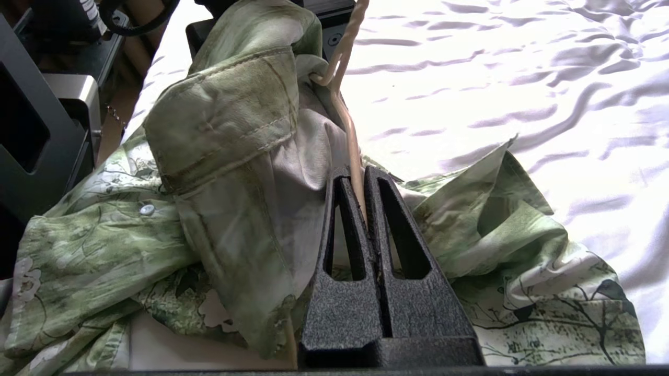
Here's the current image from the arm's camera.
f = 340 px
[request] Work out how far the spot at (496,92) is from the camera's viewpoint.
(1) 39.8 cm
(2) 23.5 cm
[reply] 1
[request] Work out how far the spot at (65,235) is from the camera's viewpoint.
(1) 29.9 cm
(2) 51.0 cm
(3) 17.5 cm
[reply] 1
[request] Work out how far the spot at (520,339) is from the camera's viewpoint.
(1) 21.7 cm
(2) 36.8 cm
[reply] 1
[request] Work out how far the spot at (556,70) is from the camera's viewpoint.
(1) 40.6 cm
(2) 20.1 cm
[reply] 1
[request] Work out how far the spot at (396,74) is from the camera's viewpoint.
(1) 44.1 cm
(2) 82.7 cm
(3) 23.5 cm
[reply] 1
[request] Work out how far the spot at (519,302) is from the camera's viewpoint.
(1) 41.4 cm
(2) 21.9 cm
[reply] 2
